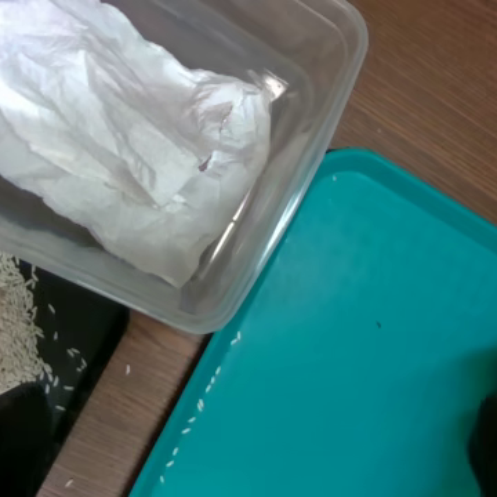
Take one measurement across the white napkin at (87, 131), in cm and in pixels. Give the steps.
True size ≈ 12.1 cm
Edge pixels: (48, 205), (140, 35)
Size in the image = √((140 - 48)² + (205 - 35)²) = 193 px
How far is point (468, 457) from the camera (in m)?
0.359
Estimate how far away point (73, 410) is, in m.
0.308
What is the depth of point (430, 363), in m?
0.360
